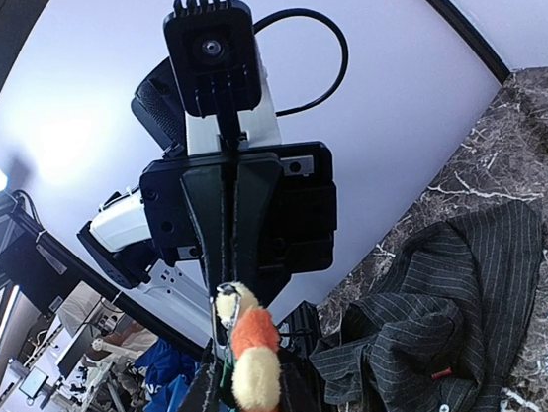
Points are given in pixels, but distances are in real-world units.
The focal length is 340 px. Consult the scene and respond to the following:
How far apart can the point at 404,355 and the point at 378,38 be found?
0.600m

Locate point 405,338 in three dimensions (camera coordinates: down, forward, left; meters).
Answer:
(0.121, 0.282, -0.123)

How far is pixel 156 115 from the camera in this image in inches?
9.44

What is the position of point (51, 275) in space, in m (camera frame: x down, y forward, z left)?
(0.198, 0.796, 0.620)

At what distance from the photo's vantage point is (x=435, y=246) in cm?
46.3

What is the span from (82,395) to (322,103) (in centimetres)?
368.5

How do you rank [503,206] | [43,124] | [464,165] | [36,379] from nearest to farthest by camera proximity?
1. [503,206]
2. [464,165]
3. [43,124]
4. [36,379]

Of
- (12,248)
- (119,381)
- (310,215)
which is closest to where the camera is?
(310,215)

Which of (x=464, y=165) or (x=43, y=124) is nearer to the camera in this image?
(x=464, y=165)

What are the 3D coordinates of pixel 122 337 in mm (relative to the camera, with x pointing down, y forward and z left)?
(422, 954, 480)

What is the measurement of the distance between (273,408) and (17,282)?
37.41 inches

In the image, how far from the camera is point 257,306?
0.098 meters

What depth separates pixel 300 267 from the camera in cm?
18.3

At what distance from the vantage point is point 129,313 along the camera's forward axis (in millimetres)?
762

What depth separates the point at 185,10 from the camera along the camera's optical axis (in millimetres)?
113

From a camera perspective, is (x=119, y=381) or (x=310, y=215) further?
(x=119, y=381)

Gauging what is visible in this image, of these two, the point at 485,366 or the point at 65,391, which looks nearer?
the point at 485,366

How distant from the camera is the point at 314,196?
175 millimetres

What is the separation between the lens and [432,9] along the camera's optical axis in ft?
2.004

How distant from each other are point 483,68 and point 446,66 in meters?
0.103

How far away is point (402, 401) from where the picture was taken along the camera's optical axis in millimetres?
282

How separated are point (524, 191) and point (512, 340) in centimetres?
23.4

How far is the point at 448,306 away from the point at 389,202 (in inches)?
15.57
